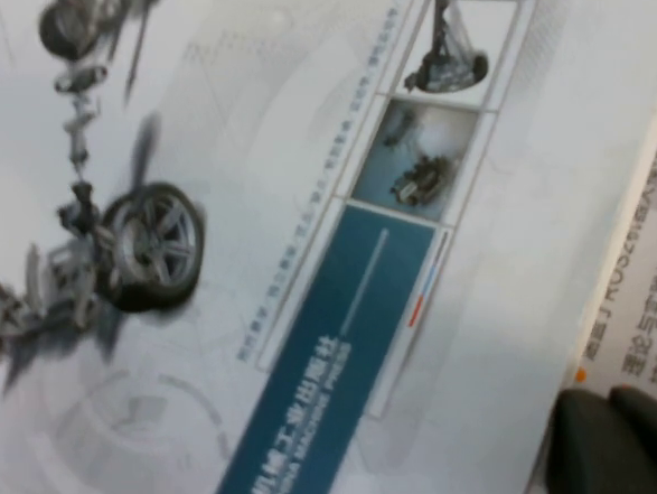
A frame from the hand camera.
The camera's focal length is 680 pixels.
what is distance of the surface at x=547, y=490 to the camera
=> 11.7 centimetres.
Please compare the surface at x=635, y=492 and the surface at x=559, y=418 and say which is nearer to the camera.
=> The surface at x=635, y=492.
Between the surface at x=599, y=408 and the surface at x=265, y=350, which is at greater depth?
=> The surface at x=265, y=350.
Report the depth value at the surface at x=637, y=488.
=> 8.3 centimetres.
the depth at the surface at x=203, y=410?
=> 14.5 centimetres.
